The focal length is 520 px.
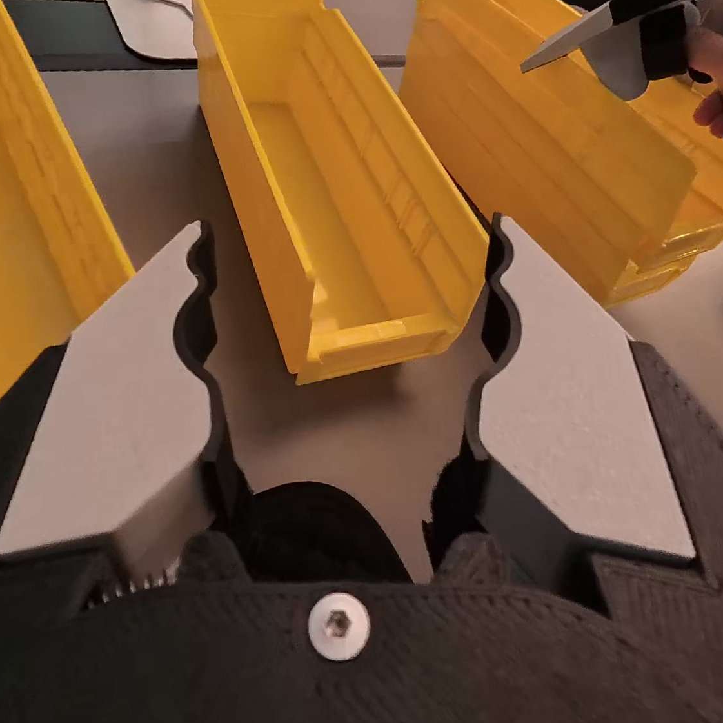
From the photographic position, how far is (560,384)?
84mm

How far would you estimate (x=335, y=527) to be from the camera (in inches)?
10.36

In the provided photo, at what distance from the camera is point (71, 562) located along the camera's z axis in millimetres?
65

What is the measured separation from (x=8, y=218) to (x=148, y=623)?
0.332 meters

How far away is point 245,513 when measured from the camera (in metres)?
0.257

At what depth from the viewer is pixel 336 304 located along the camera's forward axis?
0.342 metres

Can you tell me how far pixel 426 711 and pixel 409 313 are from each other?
0.286 m

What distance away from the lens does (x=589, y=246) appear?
349mm

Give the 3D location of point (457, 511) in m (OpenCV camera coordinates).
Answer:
(0.052, 0.075, 0.299)

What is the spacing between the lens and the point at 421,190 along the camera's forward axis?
0.978 ft

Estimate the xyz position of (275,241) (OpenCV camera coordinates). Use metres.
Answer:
(-0.044, -0.064, 0.262)

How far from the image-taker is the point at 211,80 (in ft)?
1.059

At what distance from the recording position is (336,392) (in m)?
0.313

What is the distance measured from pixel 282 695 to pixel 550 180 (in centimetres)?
37.3

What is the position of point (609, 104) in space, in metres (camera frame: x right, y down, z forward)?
(0.153, -0.160, 0.296)
